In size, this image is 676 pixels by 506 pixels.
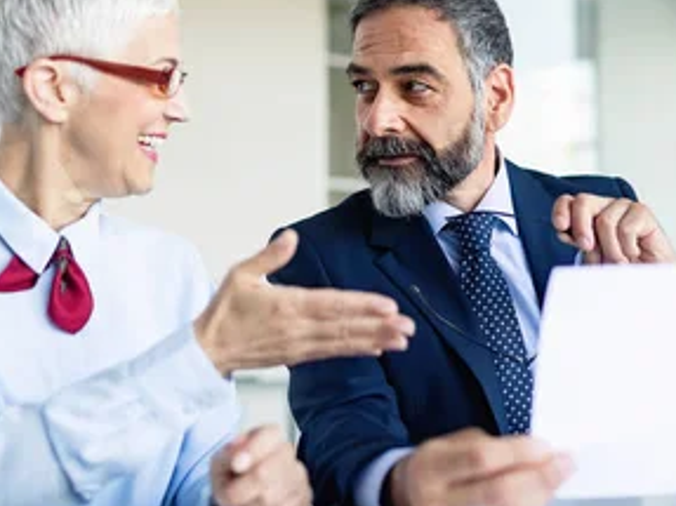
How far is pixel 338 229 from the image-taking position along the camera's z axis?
6.05 feet

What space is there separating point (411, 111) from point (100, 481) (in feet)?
3.04

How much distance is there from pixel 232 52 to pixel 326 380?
217 inches

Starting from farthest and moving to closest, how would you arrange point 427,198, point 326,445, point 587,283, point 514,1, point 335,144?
point 335,144 → point 514,1 → point 427,198 → point 326,445 → point 587,283

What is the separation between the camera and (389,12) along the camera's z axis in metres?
2.00

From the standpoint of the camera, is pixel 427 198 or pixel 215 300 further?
pixel 427 198

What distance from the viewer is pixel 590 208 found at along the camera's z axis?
1.71m

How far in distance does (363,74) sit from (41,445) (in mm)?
957

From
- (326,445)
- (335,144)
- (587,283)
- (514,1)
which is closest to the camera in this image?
(587,283)

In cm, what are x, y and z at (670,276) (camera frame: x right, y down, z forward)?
(30, 2, 110)

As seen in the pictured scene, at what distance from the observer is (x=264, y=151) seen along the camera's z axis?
6981 millimetres

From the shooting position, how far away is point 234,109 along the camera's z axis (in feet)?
22.7

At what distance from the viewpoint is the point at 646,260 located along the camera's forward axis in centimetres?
172

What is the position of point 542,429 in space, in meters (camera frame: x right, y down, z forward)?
(0.19, 0.16, 1.12)

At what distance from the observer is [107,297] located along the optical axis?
1605 millimetres

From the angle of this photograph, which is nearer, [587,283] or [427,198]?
[587,283]

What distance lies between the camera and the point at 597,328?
108cm

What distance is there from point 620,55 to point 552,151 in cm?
36

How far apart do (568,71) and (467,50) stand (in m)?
1.21

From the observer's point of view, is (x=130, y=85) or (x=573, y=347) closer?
(x=573, y=347)

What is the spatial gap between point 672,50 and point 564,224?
1.91m

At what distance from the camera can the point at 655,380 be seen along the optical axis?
1.13 m

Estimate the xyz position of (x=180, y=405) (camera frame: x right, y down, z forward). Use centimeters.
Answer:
(-15, 15, 123)
